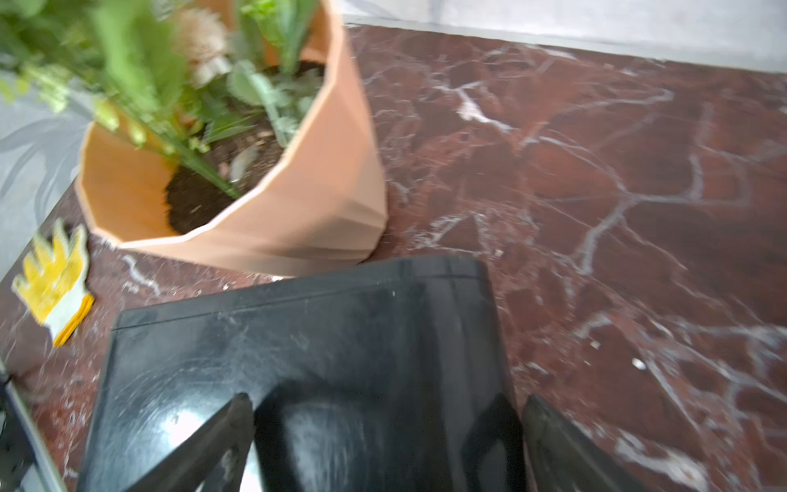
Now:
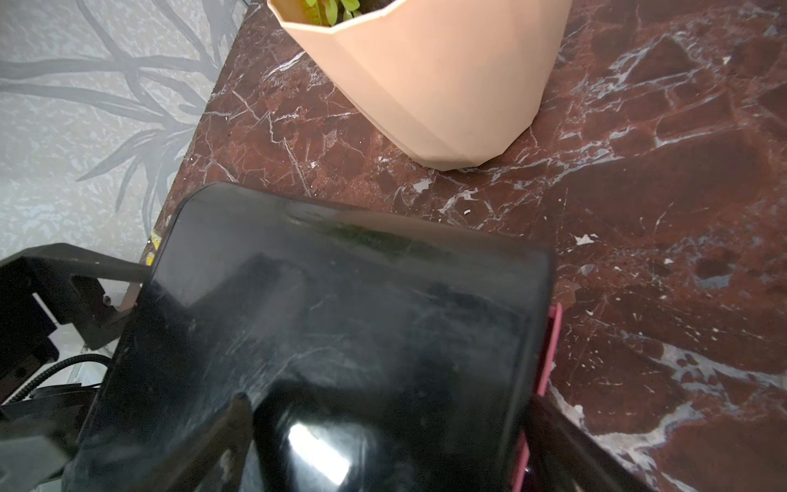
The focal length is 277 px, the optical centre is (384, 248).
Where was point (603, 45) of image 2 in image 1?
[433, 201]
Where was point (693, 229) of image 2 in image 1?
hidden
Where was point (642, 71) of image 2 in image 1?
[450, 238]
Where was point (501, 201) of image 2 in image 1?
hidden
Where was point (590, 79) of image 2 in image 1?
[417, 228]
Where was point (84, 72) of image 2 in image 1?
out of view
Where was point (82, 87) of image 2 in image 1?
out of view
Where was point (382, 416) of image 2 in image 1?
moved
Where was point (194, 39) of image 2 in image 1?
hidden
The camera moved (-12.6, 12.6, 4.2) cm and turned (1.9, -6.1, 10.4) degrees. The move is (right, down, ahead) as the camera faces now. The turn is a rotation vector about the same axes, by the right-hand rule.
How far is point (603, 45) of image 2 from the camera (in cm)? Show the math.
Match in image 1: (433, 201)
Lens distortion: small, but non-square pixels can throw off triangulation
Estimated depth ≈ 25.7 cm
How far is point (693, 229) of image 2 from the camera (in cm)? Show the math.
Match in image 1: hidden, so can't triangulate
Estimated depth ≈ 19.8 cm
